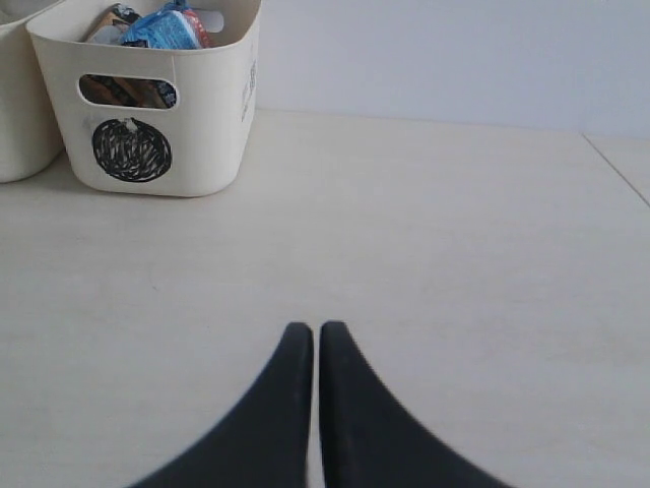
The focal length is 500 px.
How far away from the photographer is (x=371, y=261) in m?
0.420

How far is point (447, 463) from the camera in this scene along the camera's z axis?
2.56 inches

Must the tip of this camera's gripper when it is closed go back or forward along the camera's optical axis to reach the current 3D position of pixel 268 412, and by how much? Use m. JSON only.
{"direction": "back", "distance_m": 0.042}

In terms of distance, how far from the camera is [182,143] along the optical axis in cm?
43.4

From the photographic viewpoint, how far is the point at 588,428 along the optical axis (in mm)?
306

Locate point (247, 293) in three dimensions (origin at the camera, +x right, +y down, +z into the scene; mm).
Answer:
(-58, 53, 379)

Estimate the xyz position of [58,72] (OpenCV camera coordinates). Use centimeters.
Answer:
(-20.9, -11.9, 39.9)

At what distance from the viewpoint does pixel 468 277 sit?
0.413 metres

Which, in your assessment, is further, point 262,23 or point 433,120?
point 433,120

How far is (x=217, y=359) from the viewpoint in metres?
0.328

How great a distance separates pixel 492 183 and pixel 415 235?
142 mm

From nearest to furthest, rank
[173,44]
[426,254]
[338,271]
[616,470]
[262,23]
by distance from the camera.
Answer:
[616,470], [338,271], [426,254], [173,44], [262,23]

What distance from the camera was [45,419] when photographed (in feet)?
0.940

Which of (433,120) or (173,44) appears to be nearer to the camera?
(173,44)

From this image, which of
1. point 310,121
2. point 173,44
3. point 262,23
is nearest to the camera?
point 173,44

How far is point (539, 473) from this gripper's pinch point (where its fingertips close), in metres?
0.228

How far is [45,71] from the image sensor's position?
40.8 centimetres

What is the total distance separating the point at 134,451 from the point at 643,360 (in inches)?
13.28

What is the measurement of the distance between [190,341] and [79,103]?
22.1 centimetres

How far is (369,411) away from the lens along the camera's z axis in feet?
0.259

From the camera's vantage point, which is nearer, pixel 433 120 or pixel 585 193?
pixel 585 193

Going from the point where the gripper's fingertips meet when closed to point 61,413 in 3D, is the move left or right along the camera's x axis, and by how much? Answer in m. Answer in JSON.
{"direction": "left", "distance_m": 0.150}

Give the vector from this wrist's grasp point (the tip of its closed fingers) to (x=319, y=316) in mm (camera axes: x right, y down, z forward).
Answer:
(-2, 36, 245)

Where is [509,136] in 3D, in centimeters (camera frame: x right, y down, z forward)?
(23.8, -11.1, 64.4)

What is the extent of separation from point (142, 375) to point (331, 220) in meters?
0.217

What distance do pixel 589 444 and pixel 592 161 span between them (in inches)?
15.91

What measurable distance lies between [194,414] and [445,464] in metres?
0.261
